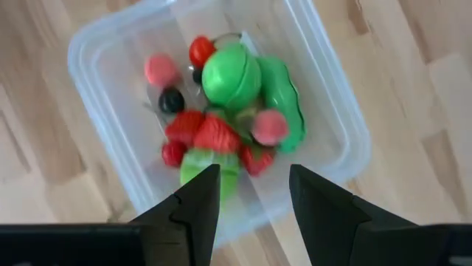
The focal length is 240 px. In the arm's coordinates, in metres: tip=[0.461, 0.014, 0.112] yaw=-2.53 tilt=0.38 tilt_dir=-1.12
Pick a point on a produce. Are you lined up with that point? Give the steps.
Produce: pixel (221, 133)
Spot straight below the gripper: (243, 161)
Offset right in the image ≈ -0.017 m
Offset up in the image ≈ 0.023 m
Image right, in the arm's axes = (cos(yaw), sin(yaw)) = (cos(-2.53), sin(-2.53)) = (-0.819, -0.574)
Image up, in the arm's axes = (-sin(yaw), cos(yaw)) = (0.574, -0.819)
Move = offset right · image right + offset up · image up = -0.017 · (-0.819, -0.574) + 0.023 · (0.574, -0.819) = (0.027, -0.009) m
Target = tip + move = (0.461, 0.014) + (0.027, -0.009) = (0.488, 0.005) m
Length of the move = √(0.027² + (-0.009)²) = 0.028 m
Lined up (within 0.02 m)? 0.028 ≥ 0.02, so no
